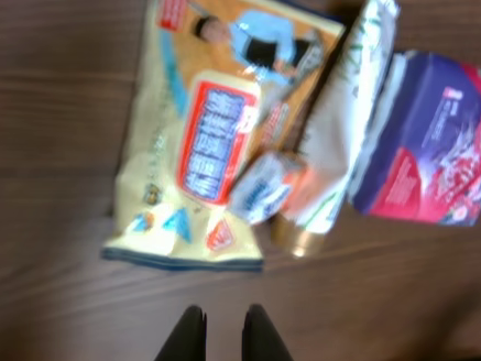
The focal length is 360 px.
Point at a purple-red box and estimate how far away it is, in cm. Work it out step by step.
Position in the image: (444, 142)
Edge pixels: (419, 221), (471, 66)
Size in the image = √((471 - 419)² + (221 - 66)²) = 163 px
Physical size ≈ 12.8 cm
Depth = focal length × physical size / size in the image = 360 × 12.8 / 163 = 28.3 cm
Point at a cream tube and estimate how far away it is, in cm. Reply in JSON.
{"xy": [339, 130], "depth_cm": 27.6}
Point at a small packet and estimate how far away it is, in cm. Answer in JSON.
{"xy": [268, 185], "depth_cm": 25.1}
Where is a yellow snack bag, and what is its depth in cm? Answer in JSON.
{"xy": [190, 142], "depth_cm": 26.2}
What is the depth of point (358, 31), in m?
0.247
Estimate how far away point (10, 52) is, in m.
0.247
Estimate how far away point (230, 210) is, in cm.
27.0
